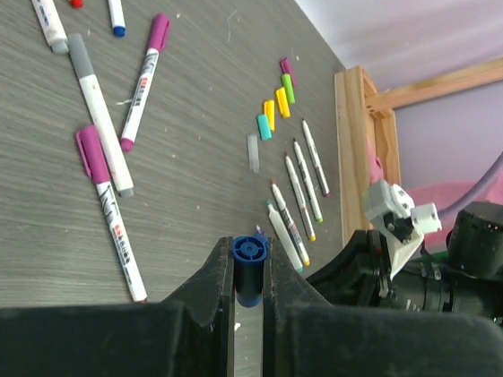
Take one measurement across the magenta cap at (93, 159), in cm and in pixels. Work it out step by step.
Actual span ~ 3.9 cm
Endpoints: (84, 128), (100, 182)
Span in the image = sqrt((100 - 84)**2 + (182 - 128)**2) = 56 px
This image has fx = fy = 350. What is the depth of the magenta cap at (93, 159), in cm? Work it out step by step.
Depth = focal length * actual span / span in the image = 350 * 3.9 / 56 = 24.4 cm
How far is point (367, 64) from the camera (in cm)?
76.8
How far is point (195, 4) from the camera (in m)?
0.372
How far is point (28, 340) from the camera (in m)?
0.032
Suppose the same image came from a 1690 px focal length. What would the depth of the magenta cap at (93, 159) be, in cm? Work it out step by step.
Depth = focal length * actual span / span in the image = 1690 * 3.9 / 56 = 117.7 cm
